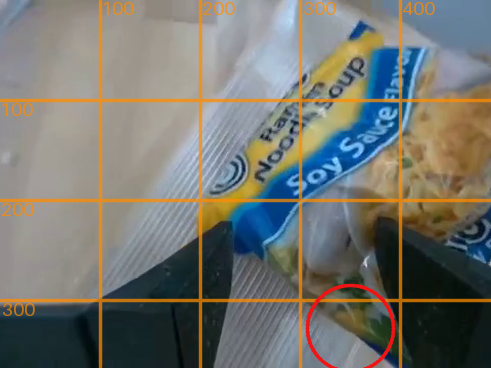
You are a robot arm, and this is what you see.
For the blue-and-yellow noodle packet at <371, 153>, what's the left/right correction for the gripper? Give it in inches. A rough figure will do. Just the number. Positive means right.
1

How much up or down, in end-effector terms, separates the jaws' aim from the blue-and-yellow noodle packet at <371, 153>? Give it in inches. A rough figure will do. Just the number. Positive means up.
1

